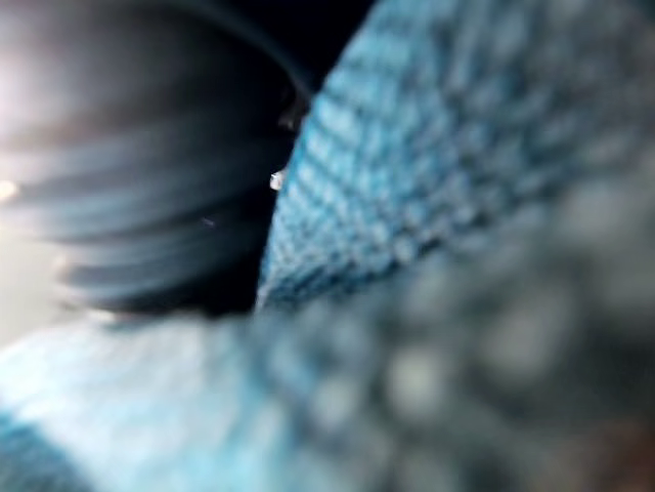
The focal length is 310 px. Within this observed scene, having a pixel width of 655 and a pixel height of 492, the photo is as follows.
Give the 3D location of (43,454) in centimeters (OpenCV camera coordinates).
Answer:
(-6.8, 4.8, 7.5)

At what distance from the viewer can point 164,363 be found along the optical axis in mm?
69

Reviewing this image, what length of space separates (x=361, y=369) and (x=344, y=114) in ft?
0.24

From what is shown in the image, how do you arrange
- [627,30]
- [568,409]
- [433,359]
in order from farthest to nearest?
[433,359], [568,409], [627,30]

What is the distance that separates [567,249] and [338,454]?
72mm

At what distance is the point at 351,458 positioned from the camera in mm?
81

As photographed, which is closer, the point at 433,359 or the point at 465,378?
the point at 465,378

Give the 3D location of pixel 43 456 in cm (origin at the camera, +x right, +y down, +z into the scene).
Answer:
(-6.8, 4.8, 7.4)

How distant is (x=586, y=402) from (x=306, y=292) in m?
0.07

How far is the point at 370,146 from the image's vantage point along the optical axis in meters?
0.07

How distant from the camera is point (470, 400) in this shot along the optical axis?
0.06m

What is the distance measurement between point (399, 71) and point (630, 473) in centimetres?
8.9

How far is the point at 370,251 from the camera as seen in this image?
0.08m

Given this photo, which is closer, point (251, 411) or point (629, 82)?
point (629, 82)

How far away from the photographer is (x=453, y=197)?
6.7 cm

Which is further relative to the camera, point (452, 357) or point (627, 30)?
point (452, 357)

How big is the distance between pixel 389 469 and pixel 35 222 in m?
0.10

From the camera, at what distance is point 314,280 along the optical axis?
0.10m

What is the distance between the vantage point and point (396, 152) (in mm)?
90

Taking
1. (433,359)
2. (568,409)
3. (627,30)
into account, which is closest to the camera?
(627,30)

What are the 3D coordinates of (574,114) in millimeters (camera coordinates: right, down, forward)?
(53, -30, 65)

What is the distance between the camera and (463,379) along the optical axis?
71mm

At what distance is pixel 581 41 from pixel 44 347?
5.82 inches
